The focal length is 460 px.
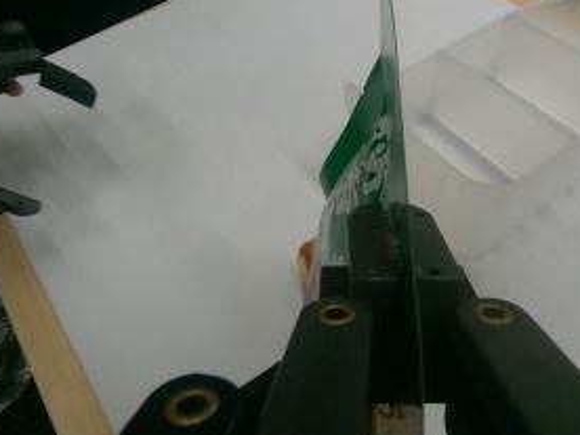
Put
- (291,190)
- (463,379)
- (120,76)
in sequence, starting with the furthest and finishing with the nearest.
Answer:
1. (120,76)
2. (291,190)
3. (463,379)

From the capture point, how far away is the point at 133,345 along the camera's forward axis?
1.015ft

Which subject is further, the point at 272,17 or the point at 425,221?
the point at 272,17

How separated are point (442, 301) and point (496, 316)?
0.010 meters

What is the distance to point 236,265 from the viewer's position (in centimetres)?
32.9

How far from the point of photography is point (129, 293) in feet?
1.087

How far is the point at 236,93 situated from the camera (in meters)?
0.432

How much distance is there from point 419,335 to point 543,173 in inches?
8.11

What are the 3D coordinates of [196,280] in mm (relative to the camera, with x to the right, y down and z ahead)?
(-64, 44, 328)

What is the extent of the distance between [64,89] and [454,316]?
14.73 inches

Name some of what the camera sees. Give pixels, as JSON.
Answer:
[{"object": "packet", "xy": [375, 169]}]

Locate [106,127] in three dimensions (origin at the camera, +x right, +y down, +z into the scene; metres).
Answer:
(-0.163, -0.081, 0.431)

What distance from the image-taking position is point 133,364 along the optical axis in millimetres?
302

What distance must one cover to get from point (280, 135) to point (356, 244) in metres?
0.308

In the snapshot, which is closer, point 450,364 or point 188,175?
point 450,364

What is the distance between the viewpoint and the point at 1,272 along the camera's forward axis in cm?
35.9

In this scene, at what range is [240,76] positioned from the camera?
1.457 feet

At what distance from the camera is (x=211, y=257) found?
33.6 cm
